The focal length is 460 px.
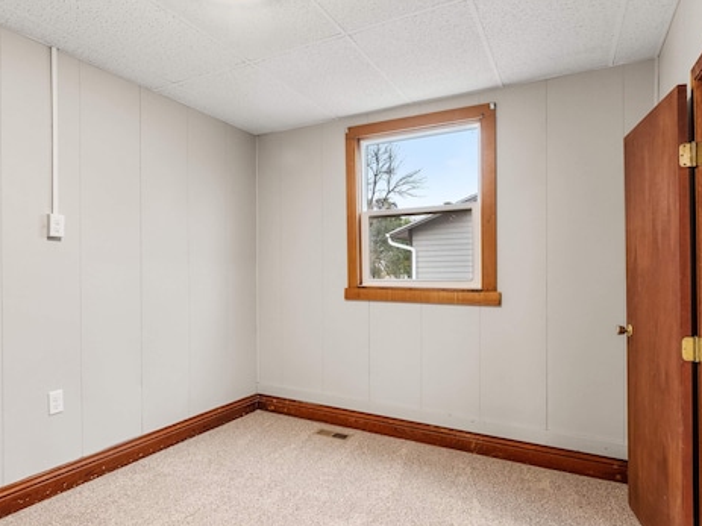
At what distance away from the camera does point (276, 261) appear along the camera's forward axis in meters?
3.89

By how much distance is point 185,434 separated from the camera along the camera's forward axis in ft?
10.5

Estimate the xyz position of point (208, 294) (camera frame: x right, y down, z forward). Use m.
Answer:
(-1.09, 0.24, 3.47)

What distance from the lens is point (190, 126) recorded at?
3308 mm

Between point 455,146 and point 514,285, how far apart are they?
1.06 m

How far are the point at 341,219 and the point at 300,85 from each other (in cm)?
107

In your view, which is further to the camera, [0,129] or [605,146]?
[605,146]

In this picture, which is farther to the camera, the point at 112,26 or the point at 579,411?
the point at 579,411

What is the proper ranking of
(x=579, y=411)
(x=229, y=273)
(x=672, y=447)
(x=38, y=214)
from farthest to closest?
(x=229, y=273) > (x=579, y=411) > (x=38, y=214) > (x=672, y=447)

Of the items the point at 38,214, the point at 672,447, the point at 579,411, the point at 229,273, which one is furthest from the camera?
the point at 229,273

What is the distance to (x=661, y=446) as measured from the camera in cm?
195

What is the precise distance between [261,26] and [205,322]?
7.02ft

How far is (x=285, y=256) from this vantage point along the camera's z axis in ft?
12.6

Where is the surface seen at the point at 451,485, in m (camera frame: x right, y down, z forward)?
(0.55, 1.23, 2.61)

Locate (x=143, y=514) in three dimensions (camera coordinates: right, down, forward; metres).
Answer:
(-1.01, 1.22, 2.23)

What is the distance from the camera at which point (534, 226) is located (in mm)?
2928

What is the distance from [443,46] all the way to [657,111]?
1.05m

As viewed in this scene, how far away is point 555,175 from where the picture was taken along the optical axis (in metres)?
2.86

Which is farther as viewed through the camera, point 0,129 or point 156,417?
point 156,417

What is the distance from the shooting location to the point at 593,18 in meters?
2.18

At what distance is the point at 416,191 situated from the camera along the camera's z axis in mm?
3402

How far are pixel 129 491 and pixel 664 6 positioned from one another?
354cm

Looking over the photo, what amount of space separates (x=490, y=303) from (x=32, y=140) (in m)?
2.82
